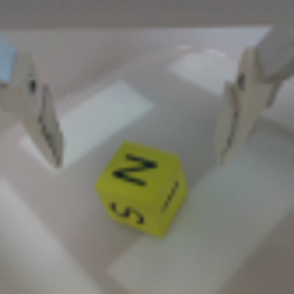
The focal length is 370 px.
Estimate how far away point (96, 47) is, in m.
0.31
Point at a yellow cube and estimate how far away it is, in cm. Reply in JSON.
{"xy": [141, 187], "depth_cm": 18.0}
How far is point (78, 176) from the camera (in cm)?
23.9
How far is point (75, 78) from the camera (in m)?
0.31
